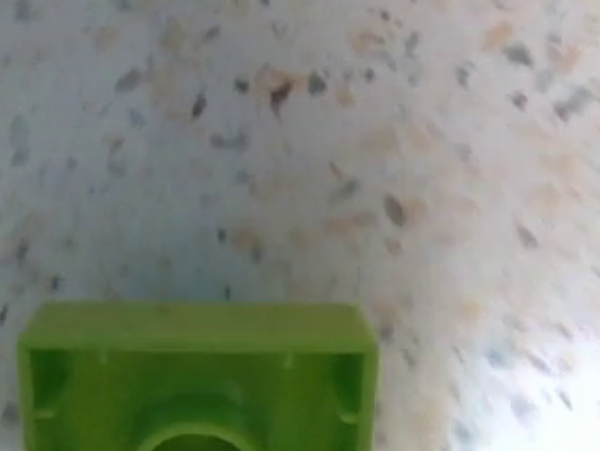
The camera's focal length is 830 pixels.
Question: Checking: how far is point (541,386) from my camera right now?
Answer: 0.105 m

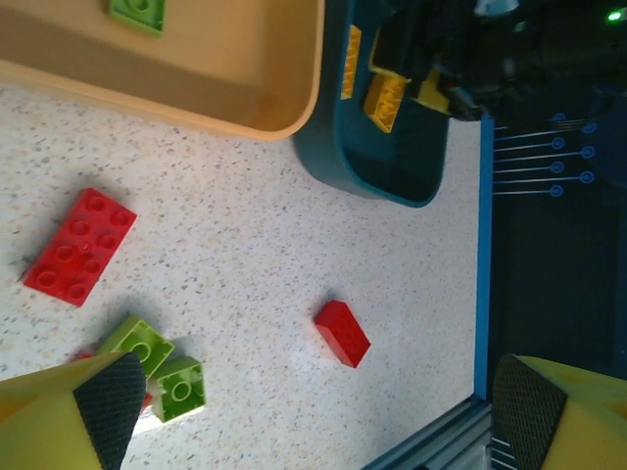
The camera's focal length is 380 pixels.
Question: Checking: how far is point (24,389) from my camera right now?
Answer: 0.070 m

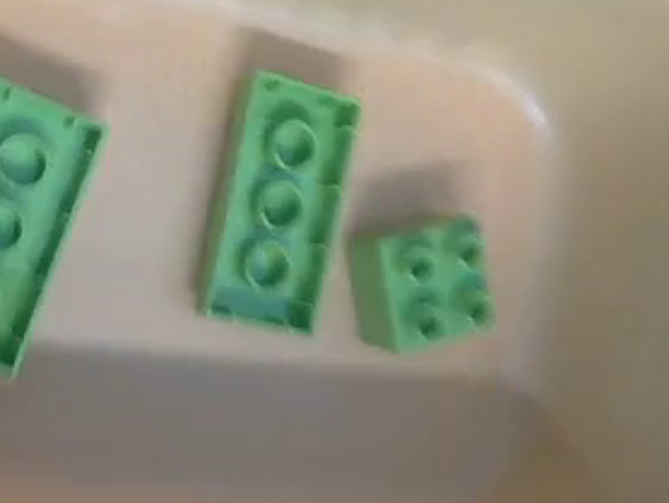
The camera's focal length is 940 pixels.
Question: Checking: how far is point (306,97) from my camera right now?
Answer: 0.249 m

